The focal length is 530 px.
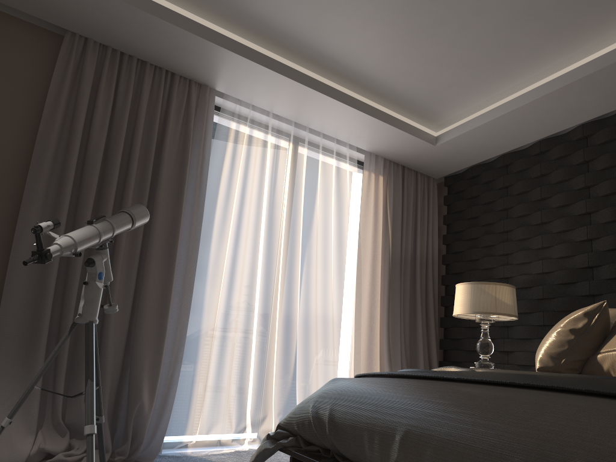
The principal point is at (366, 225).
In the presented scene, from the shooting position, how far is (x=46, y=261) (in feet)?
7.34

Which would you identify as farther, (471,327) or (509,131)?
(471,327)

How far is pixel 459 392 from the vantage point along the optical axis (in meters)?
1.71

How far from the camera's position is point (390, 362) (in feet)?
14.6

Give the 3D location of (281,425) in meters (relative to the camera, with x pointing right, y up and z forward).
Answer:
(-0.39, -0.91, 2.42)

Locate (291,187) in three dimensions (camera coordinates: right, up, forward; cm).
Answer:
(-60, 31, 428)

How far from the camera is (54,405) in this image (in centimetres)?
285

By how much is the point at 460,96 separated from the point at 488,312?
1.67 metres

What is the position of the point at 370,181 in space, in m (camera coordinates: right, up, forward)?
(0.04, 0.40, 4.78)

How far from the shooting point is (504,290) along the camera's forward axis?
369 centimetres

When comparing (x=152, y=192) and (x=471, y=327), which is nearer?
(x=152, y=192)

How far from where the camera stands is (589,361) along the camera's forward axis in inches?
97.0

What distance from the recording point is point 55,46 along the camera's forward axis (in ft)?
10.8

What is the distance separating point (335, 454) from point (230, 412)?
1836 mm

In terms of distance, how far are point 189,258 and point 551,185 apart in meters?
2.76

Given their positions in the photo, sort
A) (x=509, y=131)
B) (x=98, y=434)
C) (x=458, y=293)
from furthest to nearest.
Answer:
(x=509, y=131) → (x=458, y=293) → (x=98, y=434)

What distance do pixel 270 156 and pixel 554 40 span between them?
223cm

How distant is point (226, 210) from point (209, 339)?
2.99 ft

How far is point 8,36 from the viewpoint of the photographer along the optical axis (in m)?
3.12

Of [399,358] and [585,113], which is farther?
[399,358]

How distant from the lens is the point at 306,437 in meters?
2.21

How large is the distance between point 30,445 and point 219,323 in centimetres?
131

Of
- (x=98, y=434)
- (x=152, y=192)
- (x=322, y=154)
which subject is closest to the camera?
(x=98, y=434)
